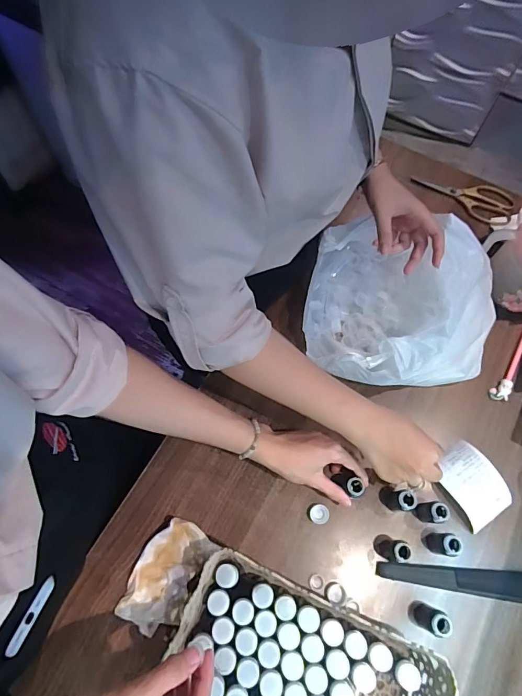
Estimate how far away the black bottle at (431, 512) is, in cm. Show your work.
Endpoints: (412, 512), (449, 512)
Physical size: about 5.1 cm
Apparent size = 449 - 412 = 37 px
Focal length: about 400 px
Distance = focal length * physical size / apparent size = 400 * 5.1 / 37 = 55.1 cm
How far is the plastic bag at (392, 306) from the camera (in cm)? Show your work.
Endpoints: (303, 312), (495, 312)
Physical size: about 29.8 cm
Apparent size = 495 - 303 = 192 px
Distance = focal length * physical size / apparent size = 400 * 29.8 / 192 = 62.1 cm
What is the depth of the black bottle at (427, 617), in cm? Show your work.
Endpoints: (409, 606), (452, 631)
Physical size: about 6.2 cm
Apparent size = sqrt((452 - 409)^2 + (631 - 606)^2) = 50 px
Distance = focal length * physical size / apparent size = 400 * 6.2 / 50 = 49.6 cm
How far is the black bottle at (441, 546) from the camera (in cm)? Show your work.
Endpoints: (421, 539), (462, 548)
Physical size: about 5.6 cm
Apparent size = sqrt((462 - 421)^2 + (548 - 539)^2) = 42 px
Distance = focal length * physical size / apparent size = 400 * 5.6 / 42 = 53.3 cm
